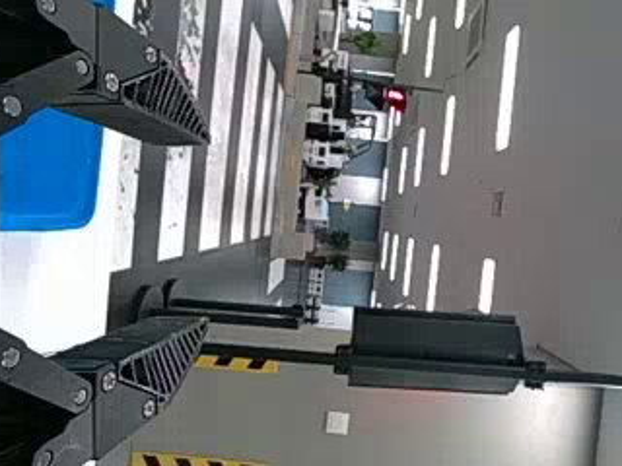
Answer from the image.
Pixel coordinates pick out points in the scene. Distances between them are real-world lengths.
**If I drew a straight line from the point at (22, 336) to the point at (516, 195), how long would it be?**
400.1 cm.

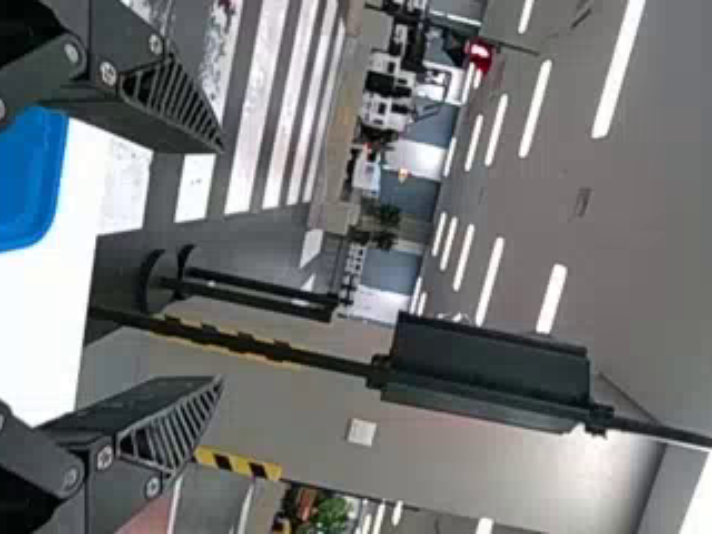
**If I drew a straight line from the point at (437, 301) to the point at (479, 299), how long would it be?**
239.9 cm.

